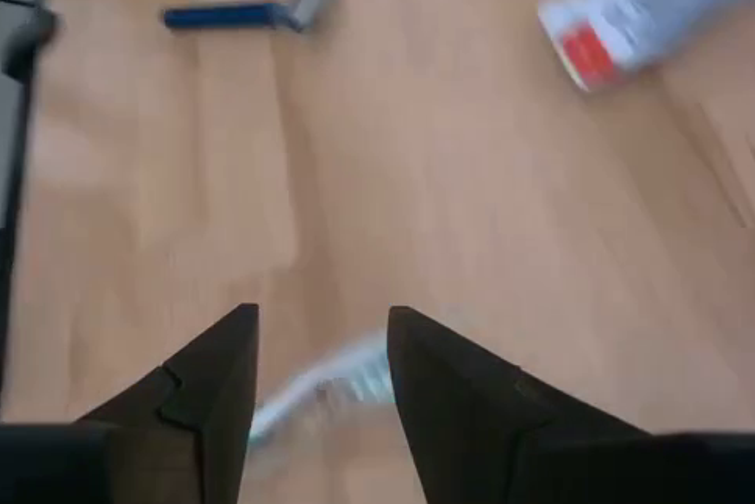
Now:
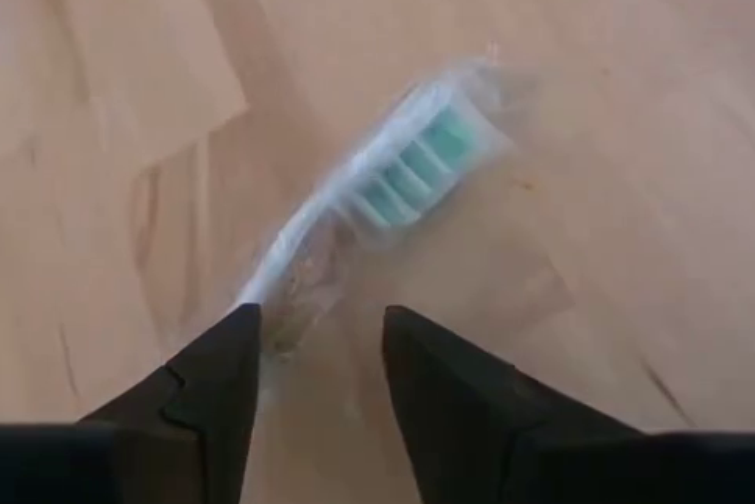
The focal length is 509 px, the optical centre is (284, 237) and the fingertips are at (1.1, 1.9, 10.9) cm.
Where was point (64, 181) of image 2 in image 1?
[179, 277]
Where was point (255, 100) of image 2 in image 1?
[303, 257]
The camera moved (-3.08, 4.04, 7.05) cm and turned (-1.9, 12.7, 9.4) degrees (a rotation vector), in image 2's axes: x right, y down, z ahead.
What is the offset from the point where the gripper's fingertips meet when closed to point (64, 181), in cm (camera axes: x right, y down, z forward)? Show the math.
Match in image 1: (179, 277)
Lens distortion: small
With the camera's turn undone = (179, 277) rotated by (1.9, -12.7, -9.4) degrees = (62, 290)
Shift in y = 290 - 181 = 109 px
Pixels from centre = 290 - 237 = 53 px
Depth = (focal length × move down - pixels from centre × move ahead) / shift = (509 × 4.04 - 53 × 7.05) / 109 = (2056.36 - 373.65) / 109 = 1682.71 / 109 = 15.4 cm
Right of the camera = (x - centre x) × depth / focal length = (64 - 284) × 15.4 / 509 = -6.7 cm
Down from the camera = (y - centre y) × depth / focal length = (181 - 237) × 15.4 / 509 = -1.7 cm
From the fingertips = (right, down, depth) - fingertips = (-6.7, -1.7, 15.4) - (1.1, 1.9, 10.9) = (-7.8, -3.6, 4.5) cm
If I closed now, would that point be between the fingertips? no
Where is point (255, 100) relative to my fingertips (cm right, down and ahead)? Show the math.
Match in image 1: (303, 257)
Lens distortion: small
With the camera's turn undone = (303, 257) rotated by (1.9, -12.7, -9.4) degrees = (191, 246)
Shift in y = 246 - 100 = 146 px
Pixels from centre = 246 - 237 = 9 px
Depth = (focal length × move down - pixels from centre × move ahead) / shift = (509 × 4.04 - 9 × 7.05) / 146 = (2056.36 - 63.45) / 146 = 1992.91 / 146 = 13.7 cm
Right of the camera = (x - centre x) × depth / focal length = (255 - 284) × 13.7 / 509 = -0.8 cm
Down from the camera = (y - centre y) × depth / focal length = (100 - 237) × 13.7 / 509 = -3.7 cm
From the fingertips = (right, down, depth) - fingertips = (-0.8, -3.7, 13.7) - (1.1, 1.9, 10.9) = (-1.9, -5.6, 2.8) cm
If I closed now, would that point be between the fingertips? no
